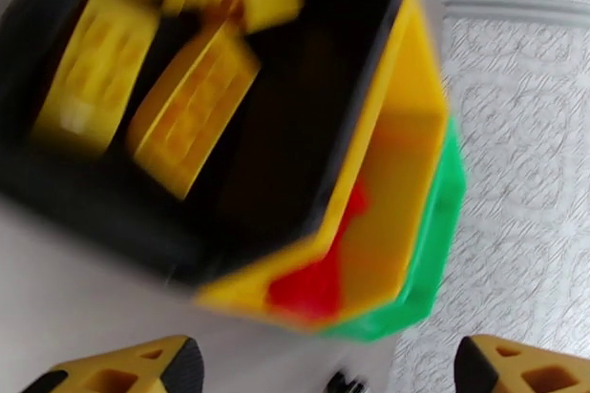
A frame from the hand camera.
(1) To tow the yellow bin located at (400, 166) closer to the centre of the photo, which side of it should the rope be tied to, left or right?
Solution: left
(2) Would lifting the black bin located at (85, 205) straight up in the picture leave it on the right side of the image?
Solution: no
(3) Suppose the image were accidentally flipped top-to-bottom. On which side of centre would the black bin located at (85, 205) then be, right or left?
Solution: left
